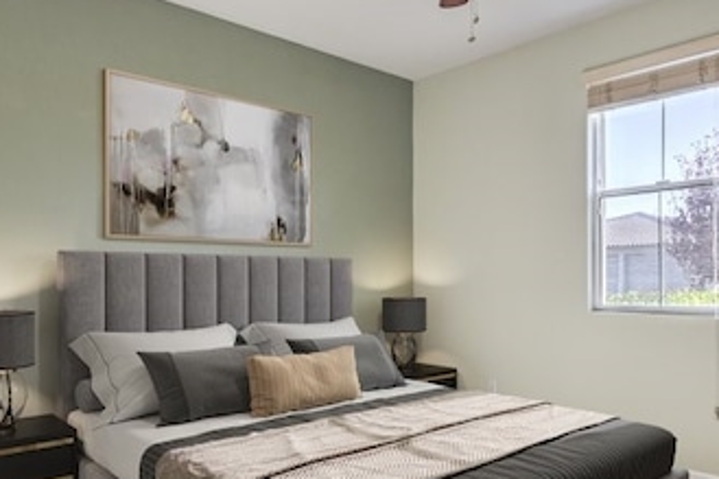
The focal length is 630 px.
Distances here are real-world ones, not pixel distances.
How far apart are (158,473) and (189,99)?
2.44m

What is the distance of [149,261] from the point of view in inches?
152

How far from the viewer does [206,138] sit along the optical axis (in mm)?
4220

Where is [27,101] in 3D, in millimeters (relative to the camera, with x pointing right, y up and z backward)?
(-1690, 703, -3682)

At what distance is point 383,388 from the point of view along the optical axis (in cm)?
365

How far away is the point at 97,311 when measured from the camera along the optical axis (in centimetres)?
363

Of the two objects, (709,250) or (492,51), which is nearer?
(709,250)

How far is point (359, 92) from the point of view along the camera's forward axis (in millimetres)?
5046

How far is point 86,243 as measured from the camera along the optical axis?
3829mm

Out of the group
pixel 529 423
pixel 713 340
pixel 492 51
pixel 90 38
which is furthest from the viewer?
pixel 492 51

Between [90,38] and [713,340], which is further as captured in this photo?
[90,38]

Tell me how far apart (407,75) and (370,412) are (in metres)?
3.14

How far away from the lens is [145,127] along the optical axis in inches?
158

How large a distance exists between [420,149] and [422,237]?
73cm

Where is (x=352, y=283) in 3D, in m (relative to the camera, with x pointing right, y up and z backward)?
(-0.02, -0.34, -4.88)

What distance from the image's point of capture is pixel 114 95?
154 inches

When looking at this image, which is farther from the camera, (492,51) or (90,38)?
(492,51)

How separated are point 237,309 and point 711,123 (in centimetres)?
306

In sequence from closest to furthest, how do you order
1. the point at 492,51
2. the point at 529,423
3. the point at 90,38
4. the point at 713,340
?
the point at 529,423 < the point at 713,340 < the point at 90,38 < the point at 492,51

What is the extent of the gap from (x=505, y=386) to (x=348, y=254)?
155 centimetres

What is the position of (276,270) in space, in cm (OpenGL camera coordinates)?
(-52, -21, -432)

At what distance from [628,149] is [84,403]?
3411 mm

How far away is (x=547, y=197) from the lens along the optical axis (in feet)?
13.8
